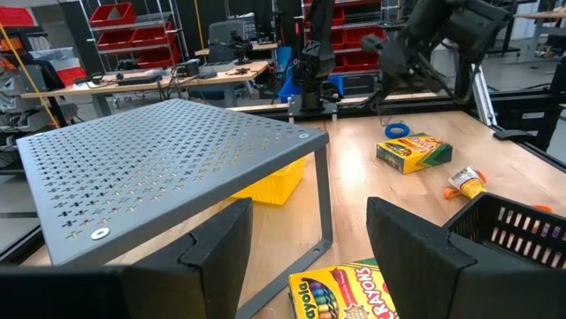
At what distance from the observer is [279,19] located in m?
3.653

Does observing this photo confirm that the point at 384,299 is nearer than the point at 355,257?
Yes

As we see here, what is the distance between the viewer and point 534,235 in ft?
0.870

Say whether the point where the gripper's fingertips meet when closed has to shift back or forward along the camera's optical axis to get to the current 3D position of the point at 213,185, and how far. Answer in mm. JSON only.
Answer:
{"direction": "forward", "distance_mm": 86}

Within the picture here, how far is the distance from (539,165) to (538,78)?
3821 mm

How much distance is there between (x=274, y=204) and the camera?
413 mm

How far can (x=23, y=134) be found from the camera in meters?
2.315

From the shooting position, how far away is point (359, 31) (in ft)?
12.550

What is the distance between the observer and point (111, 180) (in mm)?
218

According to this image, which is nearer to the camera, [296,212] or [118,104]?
[296,212]

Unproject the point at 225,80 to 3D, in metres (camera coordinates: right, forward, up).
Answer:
(-0.404, 1.917, 0.549)

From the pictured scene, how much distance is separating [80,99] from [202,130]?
3236 millimetres

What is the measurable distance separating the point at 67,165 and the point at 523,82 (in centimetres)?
411.8

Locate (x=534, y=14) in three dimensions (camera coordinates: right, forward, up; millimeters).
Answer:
(3450, 3935, 2041)

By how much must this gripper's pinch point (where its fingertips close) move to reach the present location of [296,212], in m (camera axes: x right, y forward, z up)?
(0.005, 0.279, -0.048)

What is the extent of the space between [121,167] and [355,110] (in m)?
0.583

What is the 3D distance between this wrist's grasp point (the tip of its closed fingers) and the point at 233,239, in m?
0.038

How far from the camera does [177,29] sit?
3.681 m

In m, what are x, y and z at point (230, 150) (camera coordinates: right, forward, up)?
(-0.047, 0.247, 0.010)

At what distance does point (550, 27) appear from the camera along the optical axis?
13.912 ft

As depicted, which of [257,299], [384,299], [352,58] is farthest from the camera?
[352,58]

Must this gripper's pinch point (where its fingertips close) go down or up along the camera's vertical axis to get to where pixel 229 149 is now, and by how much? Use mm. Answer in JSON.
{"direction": "up", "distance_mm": 30}

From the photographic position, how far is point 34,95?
2.067 m

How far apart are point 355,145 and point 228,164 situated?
15.37 inches

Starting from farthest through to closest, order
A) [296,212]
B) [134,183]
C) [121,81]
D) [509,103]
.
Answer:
[121,81]
[509,103]
[296,212]
[134,183]

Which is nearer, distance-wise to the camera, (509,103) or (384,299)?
(384,299)

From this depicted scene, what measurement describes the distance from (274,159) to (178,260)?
164mm
